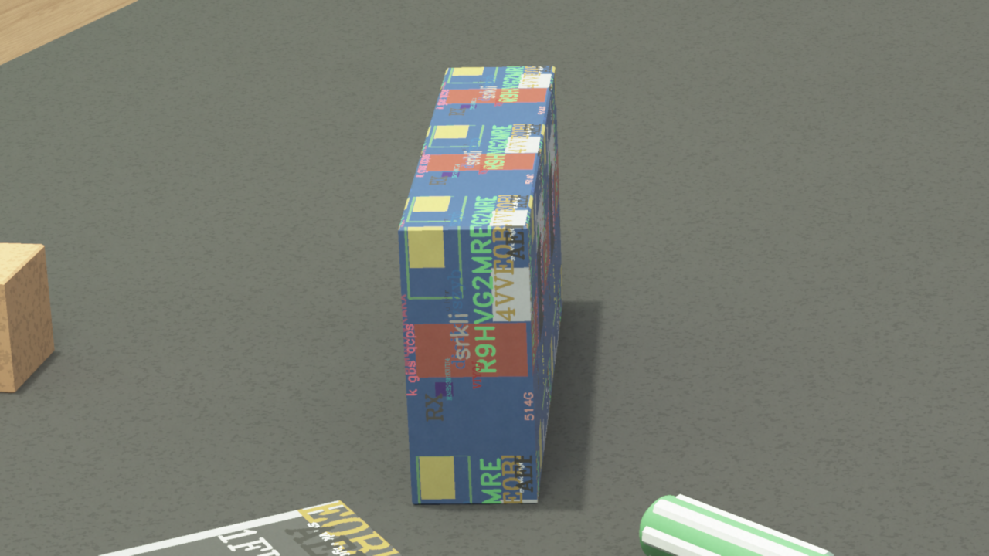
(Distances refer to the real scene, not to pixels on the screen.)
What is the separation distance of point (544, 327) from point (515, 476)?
0.07 metres

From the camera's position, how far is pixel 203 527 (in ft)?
2.85

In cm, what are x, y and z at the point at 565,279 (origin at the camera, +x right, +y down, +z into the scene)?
(2.6, 0.0, 106.4)

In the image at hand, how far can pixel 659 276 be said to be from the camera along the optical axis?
3.490 ft

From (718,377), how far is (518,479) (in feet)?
0.39

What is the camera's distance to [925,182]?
1156mm

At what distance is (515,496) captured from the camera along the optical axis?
87.4cm

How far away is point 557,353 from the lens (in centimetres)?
99.4

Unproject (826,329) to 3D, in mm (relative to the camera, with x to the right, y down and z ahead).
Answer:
(115, 18, 1005)

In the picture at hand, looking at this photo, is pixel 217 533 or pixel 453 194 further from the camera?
pixel 453 194

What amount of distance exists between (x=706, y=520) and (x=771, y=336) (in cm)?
19.9

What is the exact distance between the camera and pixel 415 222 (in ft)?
2.79

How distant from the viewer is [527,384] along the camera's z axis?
86.1 cm

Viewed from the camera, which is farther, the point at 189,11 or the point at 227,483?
the point at 189,11

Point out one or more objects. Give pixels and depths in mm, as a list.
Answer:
- box (482, 288): 852 mm

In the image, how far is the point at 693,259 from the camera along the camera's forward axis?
108.0 cm

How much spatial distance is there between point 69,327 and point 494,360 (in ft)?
0.76

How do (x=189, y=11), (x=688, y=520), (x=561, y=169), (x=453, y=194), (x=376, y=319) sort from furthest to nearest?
(x=189, y=11) > (x=561, y=169) > (x=376, y=319) > (x=453, y=194) > (x=688, y=520)
